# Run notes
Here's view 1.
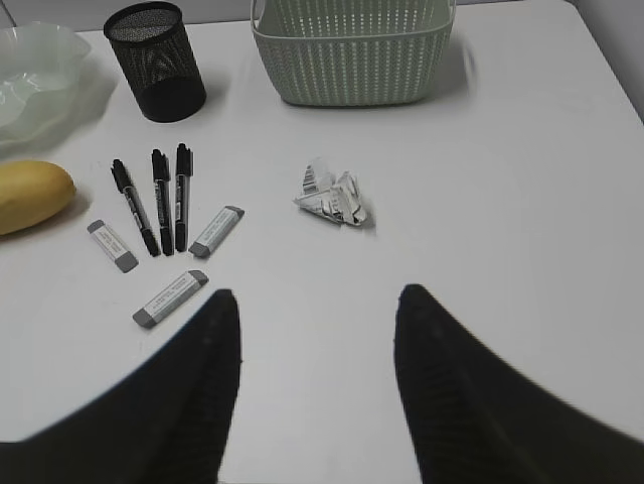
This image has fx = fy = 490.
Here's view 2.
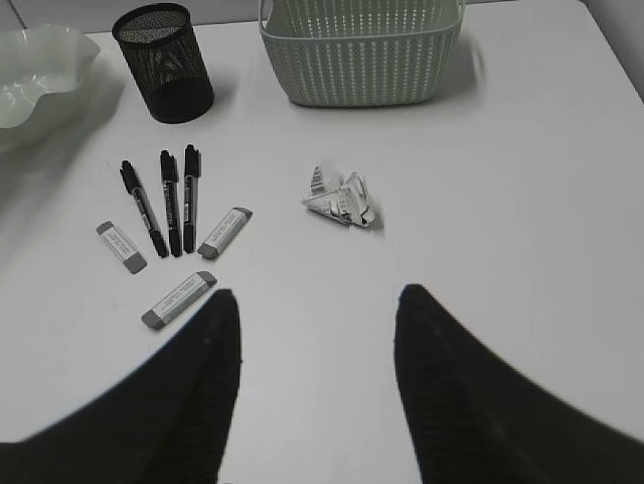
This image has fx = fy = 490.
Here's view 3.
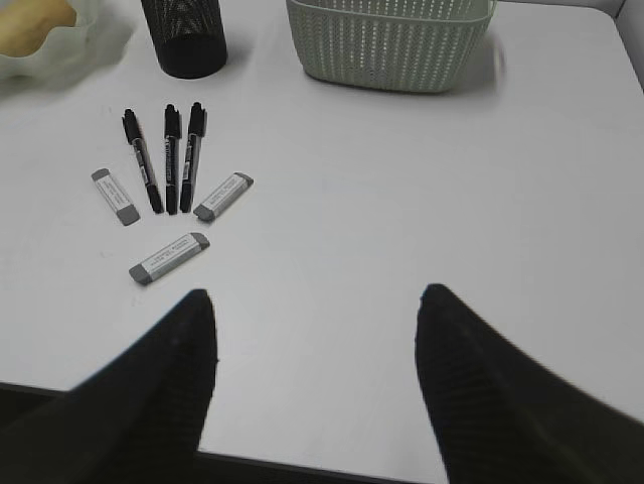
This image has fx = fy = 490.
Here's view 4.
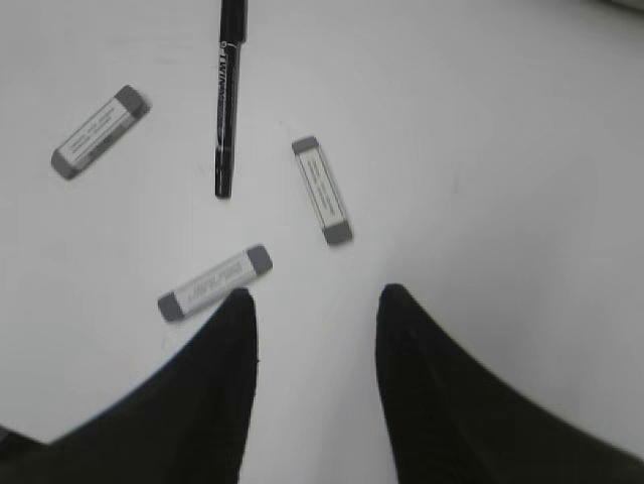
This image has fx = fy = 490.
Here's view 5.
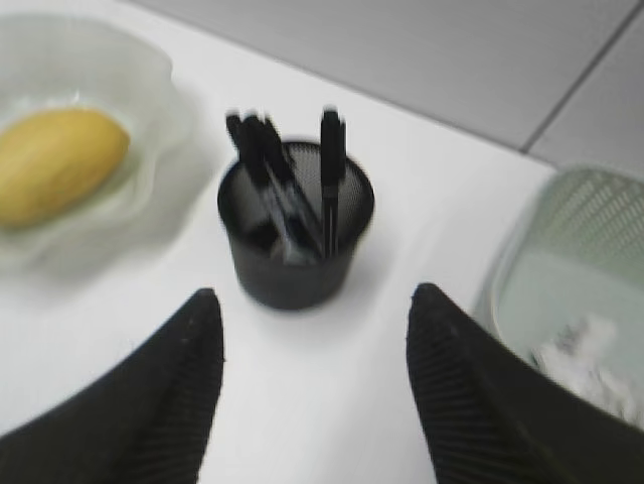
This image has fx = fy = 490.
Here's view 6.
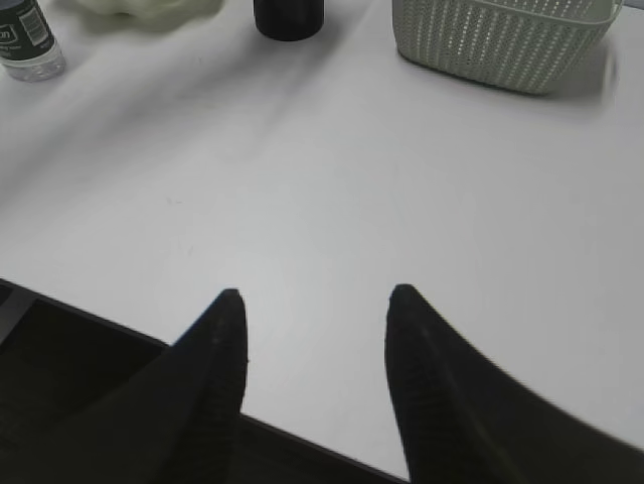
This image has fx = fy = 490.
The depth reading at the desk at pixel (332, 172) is 42.0 cm.
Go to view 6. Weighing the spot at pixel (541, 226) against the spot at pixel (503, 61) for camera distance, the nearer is the spot at pixel (541, 226).
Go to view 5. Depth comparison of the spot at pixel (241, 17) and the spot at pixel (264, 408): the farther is the spot at pixel (241, 17).
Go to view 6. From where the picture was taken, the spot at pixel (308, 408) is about 31.1 cm away.
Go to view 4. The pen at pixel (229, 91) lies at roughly 28.4 cm from the camera.
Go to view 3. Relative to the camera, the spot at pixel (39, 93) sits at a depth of 50.9 cm.
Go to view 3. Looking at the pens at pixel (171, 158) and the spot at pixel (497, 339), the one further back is the pens at pixel (171, 158).
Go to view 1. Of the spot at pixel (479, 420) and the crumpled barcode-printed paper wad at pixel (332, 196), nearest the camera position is the spot at pixel (479, 420).
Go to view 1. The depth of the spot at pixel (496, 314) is 36.0 cm.
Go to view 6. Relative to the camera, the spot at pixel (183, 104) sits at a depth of 46.5 cm.
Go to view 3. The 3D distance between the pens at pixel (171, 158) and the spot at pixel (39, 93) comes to 18.3 cm.
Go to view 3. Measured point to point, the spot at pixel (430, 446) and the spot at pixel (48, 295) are 29.0 cm apart.
